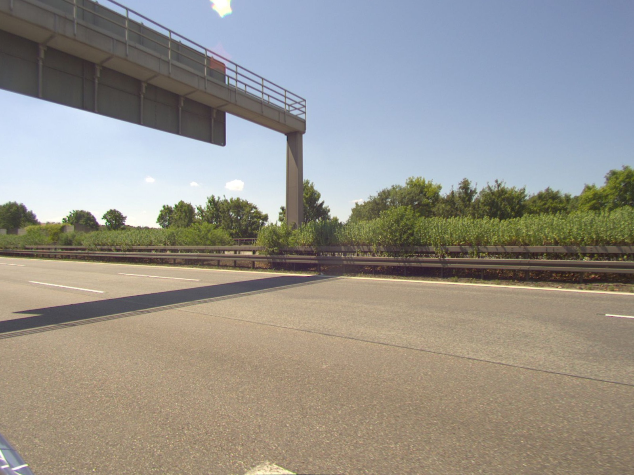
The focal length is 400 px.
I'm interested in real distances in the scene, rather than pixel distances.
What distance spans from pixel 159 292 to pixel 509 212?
29.3m

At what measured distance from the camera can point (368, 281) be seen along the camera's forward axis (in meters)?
13.7

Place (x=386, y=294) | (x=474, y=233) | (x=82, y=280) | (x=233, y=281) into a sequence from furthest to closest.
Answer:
(x=82, y=280) > (x=233, y=281) > (x=474, y=233) > (x=386, y=294)

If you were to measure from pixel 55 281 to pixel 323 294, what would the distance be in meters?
11.7

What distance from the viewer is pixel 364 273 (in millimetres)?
15925

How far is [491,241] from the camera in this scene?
1306 centimetres

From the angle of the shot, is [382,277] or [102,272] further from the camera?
[102,272]

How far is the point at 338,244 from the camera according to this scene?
1663 cm

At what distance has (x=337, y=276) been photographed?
15692mm

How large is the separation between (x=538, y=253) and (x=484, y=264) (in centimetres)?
159

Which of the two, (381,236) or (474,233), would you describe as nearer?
(474,233)

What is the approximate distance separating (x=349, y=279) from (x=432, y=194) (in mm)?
25860

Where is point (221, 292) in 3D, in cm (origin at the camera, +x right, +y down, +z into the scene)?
(-277, 155, 1136)

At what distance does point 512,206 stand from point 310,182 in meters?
21.7

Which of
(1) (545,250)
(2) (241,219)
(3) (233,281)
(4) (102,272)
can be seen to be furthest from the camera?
(2) (241,219)

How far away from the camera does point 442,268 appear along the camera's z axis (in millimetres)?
13988

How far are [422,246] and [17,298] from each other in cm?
1272

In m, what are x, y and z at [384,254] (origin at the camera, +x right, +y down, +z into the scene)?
(2.54, 0.63, 14.98)

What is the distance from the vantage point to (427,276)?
14324 mm

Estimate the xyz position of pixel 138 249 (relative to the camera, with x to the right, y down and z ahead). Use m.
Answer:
(-11.71, 0.77, 25.43)

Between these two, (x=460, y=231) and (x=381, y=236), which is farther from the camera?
(x=381, y=236)

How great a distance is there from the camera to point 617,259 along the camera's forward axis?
1147cm

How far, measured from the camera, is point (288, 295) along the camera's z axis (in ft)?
34.7
